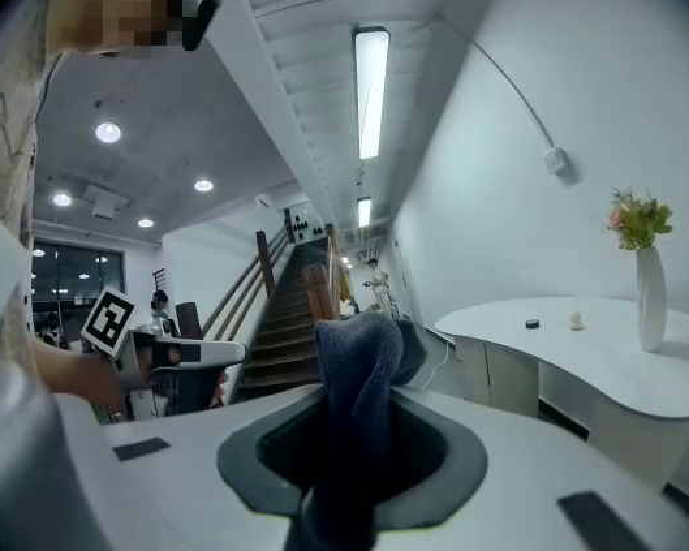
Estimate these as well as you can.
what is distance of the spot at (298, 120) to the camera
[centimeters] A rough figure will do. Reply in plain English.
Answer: Seen from the camera, the spot at (298, 120) lies at a depth of 155 centimeters.
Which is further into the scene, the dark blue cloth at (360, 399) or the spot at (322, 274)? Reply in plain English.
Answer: Measured from the camera, the farther of the dark blue cloth at (360, 399) and the spot at (322, 274) is the spot at (322, 274).
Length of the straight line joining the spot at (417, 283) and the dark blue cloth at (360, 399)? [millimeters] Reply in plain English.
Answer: Between the spot at (417, 283) and the dark blue cloth at (360, 399), the distance is 3321 millimeters.
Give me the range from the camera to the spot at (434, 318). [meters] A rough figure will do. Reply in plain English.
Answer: The camera sees the spot at (434, 318) at a depth of 2.68 meters.
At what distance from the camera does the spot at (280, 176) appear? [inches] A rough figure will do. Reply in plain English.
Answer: The spot at (280, 176) is at a depth of 205 inches.
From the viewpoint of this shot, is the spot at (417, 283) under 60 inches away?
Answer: no
